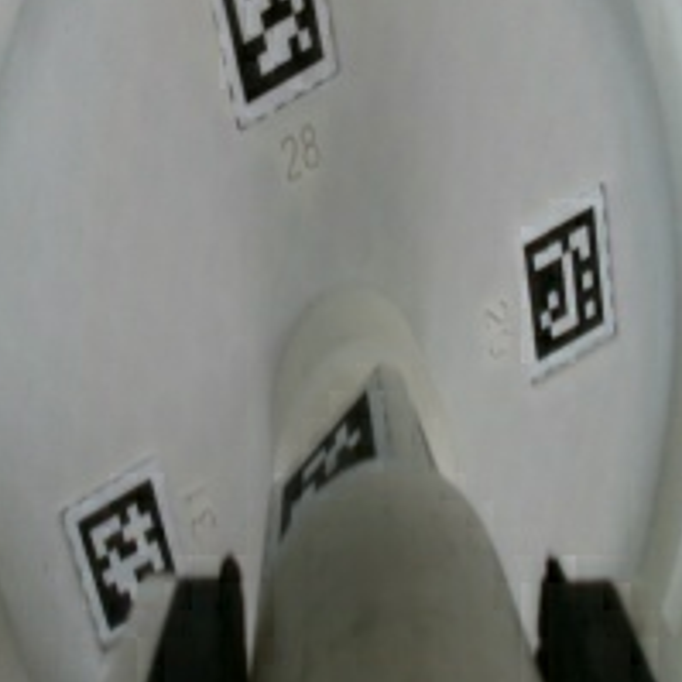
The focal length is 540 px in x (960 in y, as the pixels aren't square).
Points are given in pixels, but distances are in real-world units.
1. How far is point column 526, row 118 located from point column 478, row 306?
3.1 cm
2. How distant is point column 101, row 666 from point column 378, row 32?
12.4 cm
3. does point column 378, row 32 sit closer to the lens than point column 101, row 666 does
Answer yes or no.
yes
